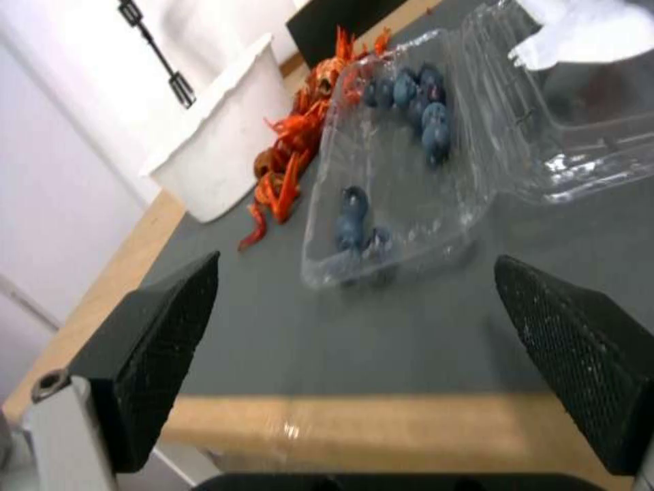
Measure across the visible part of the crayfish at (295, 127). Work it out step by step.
Real size ≈ 29.8 cm
Endpoints: (238, 247), (343, 29)
Apparent size = √((343 − 238)² + (247 − 29)²) = 242 px
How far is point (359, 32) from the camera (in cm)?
55.0
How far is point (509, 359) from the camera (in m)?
0.134
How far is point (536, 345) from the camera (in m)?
0.099
